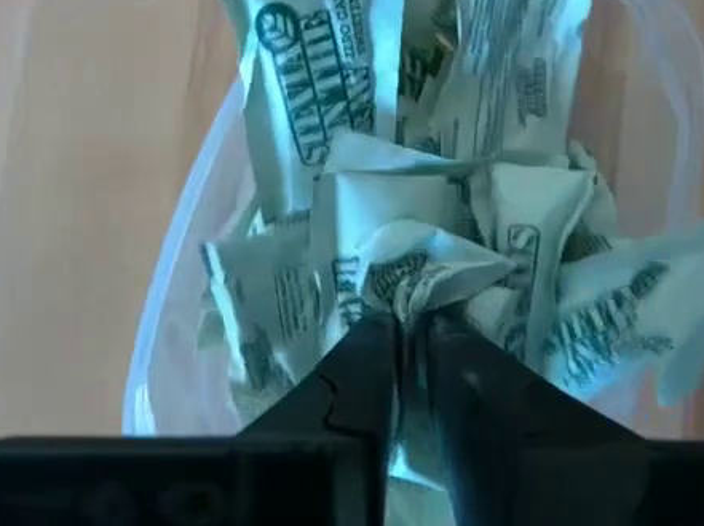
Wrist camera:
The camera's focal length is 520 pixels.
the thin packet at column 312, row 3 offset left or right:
0.020m to the left.
